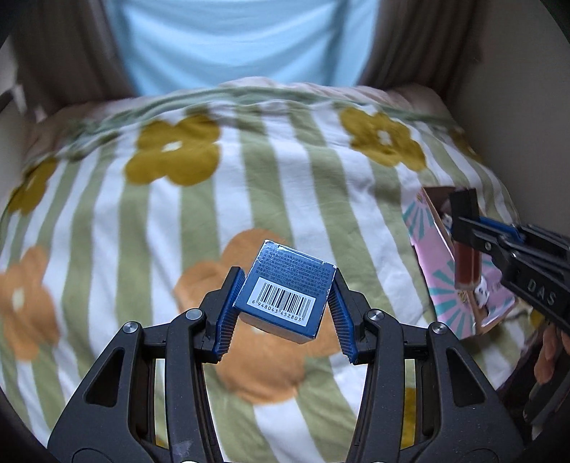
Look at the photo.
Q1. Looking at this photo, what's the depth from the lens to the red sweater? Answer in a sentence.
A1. I can't tell, because I don't see any red sweater.

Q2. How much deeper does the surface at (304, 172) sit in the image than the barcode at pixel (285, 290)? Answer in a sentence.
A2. Along the viewing axis, the surface at (304, 172) lies beyond the barcode at pixel (285, 290) by 35.6 centimetres.

